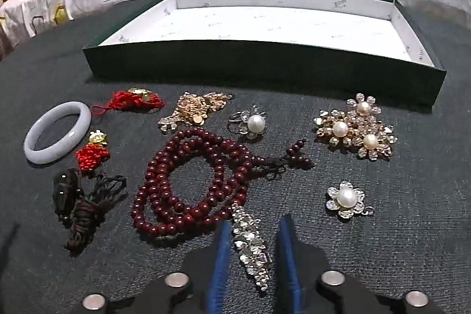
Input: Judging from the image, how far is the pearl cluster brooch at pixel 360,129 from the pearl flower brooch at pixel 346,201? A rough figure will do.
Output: about 2 in
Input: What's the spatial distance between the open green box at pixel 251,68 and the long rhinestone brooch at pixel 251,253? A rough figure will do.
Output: about 5 in
